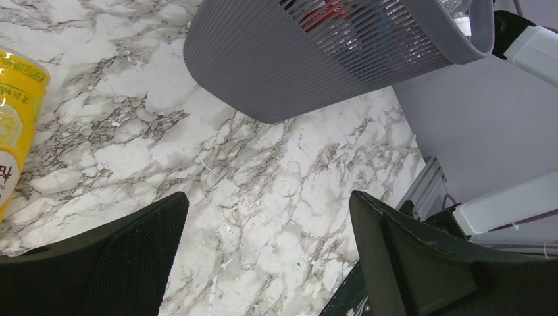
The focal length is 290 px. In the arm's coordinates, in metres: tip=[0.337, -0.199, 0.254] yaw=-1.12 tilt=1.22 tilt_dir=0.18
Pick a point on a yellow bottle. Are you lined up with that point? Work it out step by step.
Yellow bottle: at (24, 77)
Going straight down, the gripper lands at: (150, 219)
Offset right in the image ~ -0.128 m
Offset up in the image ~ 0.109 m
Image right, in the arm's axes = (cos(yaw), sin(yaw)) = (cos(-1.12), sin(-1.12)) = (0.436, -0.900)
Image up, in the arm's axes = (-sin(yaw), cos(yaw)) = (0.900, 0.436)
Move = offset right * image right + offset up * image up = -0.128 * (0.436, -0.900) + 0.109 * (0.900, 0.436) = (0.042, 0.163) m
New position = tip + move = (0.337, -0.199) + (0.042, 0.163) = (0.379, -0.036) m
Length of the move = sqrt(0.042**2 + 0.163**2) = 0.168 m
Lined up (within 0.02 m)? 0.168 >= 0.02, so no
